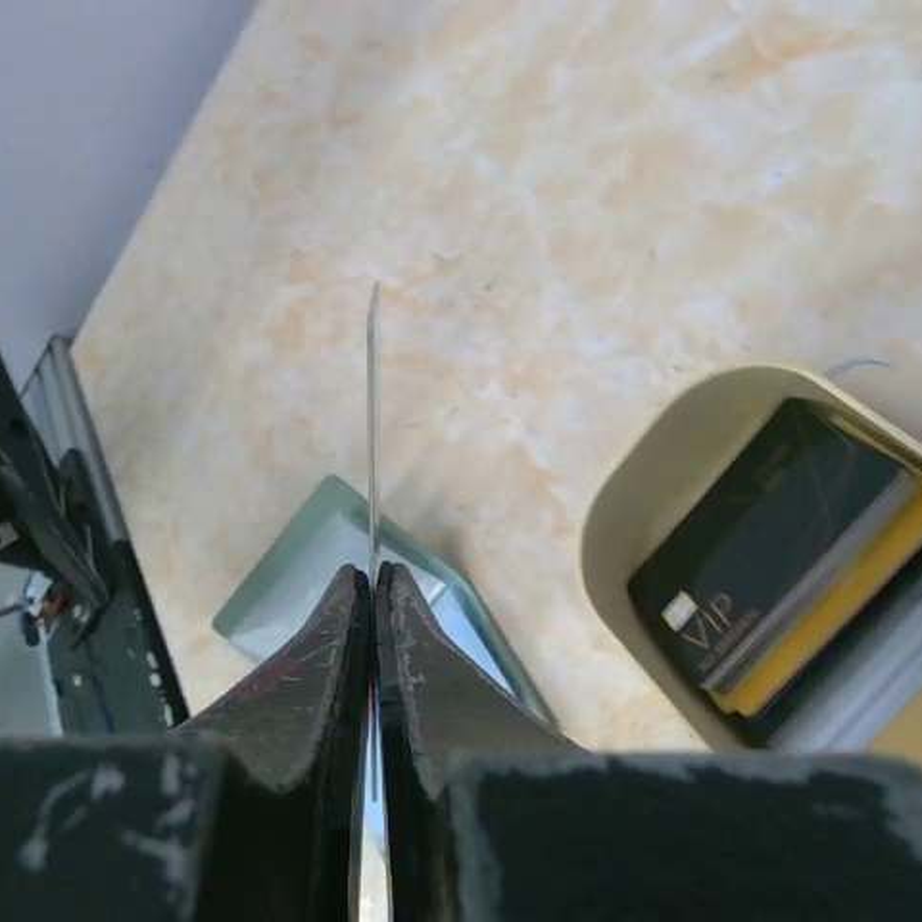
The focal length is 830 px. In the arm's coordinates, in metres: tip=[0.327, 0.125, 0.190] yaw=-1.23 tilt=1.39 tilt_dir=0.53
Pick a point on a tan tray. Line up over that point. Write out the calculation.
Tan tray: at (705, 427)
Going straight down, the gripper lands at: (727, 691)
Gap right in the picture ≈ 0.008 m (measured in the arm's xy plane; from this camera angle, the point appears left of the landing spot)
Gap up in the picture ≈ 0.085 m
Picture right, in the arm's axes = (cos(yaw), sin(yaw)) = (cos(-1.23), sin(-1.23)) = (0.334, -0.942)
Picture up, in the arm's axes = (-sin(yaw), cos(yaw)) = (0.942, 0.334)
Move = gap right × picture right + gap up × picture up = 0.008 × (0.334, -0.942) + 0.085 × (0.942, 0.334) = (0.083, 0.021) m
Goal = tip + move = (0.327, 0.125) + (0.083, 0.021) = (0.410, 0.146) m
Length of the move = √(0.083² + 0.021²) = 0.086 m
Lined up to begin with (within 0.02 m)? 0.086 ≥ 0.02, so no
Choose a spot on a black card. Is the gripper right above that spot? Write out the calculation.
Black card: at (807, 475)
Going straight down, the gripper lands at: (727, 691)
Gap right in the picture ≈ 0.035 m
Gap up in the picture ≈ 0.060 m
Picture right, in the arm's axes = (cos(yaw), sin(yaw)) = (cos(-1.23), sin(-1.23)) = (0.334, -0.942)
Picture up, in the arm's axes = (-sin(yaw), cos(yaw)) = (0.942, 0.334)
Move = gap right × picture right + gap up × picture up = 0.035 × (0.334, -0.942) + 0.060 × (0.942, 0.334) = (0.068, -0.013) m
Goal = tip + move = (0.327, 0.125) + (0.068, -0.013) = (0.395, 0.112) m
Length of the move = √(0.068² + (-0.013)²) = 0.069 m
Lined up (within 0.02 m)? 0.069 ≥ 0.02, so no
